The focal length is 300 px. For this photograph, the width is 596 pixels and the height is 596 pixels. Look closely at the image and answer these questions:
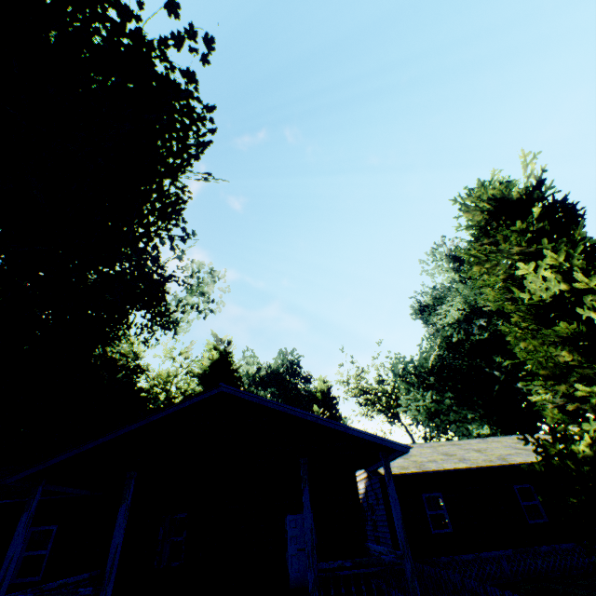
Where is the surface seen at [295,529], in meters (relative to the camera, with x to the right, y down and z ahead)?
(-0.09, 9.27, 11.94)

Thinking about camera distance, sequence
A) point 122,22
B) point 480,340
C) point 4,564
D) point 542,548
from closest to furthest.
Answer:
point 4,564, point 122,22, point 542,548, point 480,340

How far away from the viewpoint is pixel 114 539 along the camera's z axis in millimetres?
7703

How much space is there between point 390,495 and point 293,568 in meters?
5.99

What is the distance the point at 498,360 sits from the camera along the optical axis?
2991 centimetres

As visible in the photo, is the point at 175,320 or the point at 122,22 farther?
the point at 175,320

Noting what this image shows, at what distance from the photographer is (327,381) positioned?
5809 cm

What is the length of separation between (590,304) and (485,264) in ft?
10.8

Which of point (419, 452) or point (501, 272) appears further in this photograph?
point (419, 452)

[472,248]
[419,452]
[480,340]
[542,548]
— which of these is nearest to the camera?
[472,248]

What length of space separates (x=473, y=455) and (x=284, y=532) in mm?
11786

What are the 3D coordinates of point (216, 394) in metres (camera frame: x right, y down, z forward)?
(-2.72, 3.21, 9.94)

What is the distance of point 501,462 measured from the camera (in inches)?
607

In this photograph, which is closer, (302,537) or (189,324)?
(302,537)

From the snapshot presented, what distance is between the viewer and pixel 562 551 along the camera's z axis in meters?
14.3

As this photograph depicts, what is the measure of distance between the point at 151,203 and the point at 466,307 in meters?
28.5

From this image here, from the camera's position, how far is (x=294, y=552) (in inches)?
453

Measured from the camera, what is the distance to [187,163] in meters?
15.8

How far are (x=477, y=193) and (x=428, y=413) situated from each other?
32141 millimetres

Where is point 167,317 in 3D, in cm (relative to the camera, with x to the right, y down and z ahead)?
(-1155, 168, 2630)

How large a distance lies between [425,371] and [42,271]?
33.3 meters

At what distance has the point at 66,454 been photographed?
834 centimetres

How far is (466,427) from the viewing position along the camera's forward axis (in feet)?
111
